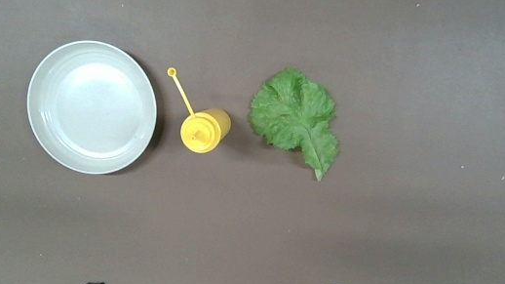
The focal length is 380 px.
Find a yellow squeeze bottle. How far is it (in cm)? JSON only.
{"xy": [204, 130], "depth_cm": 43.2}
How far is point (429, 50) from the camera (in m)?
0.547
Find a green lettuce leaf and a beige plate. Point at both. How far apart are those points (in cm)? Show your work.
Green lettuce leaf: pixel (297, 116), depth ≈ 55.9 cm
Beige plate: pixel (91, 107), depth ≈ 58.1 cm
Offset across the image ≈ 31.6 cm
Depth offset = 58.1 - 55.9 = 2.2 cm
Straight-line distance = √(offset across the image² + depth offset²) = √(31.6² + 2.2²) = 31.7 cm
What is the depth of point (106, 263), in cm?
62.9
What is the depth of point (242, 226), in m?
0.606
